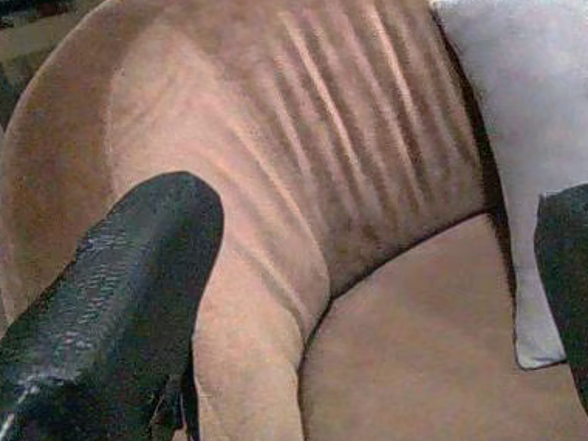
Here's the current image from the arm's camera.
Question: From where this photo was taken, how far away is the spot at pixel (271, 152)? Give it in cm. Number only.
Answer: 60.3

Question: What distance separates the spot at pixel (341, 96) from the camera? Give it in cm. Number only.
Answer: 64.6

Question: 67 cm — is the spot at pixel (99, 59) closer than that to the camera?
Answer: Yes

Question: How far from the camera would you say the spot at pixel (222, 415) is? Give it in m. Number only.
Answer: 0.425

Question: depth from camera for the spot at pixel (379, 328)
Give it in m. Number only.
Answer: 0.656

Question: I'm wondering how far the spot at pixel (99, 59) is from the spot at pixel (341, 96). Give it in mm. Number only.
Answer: 242

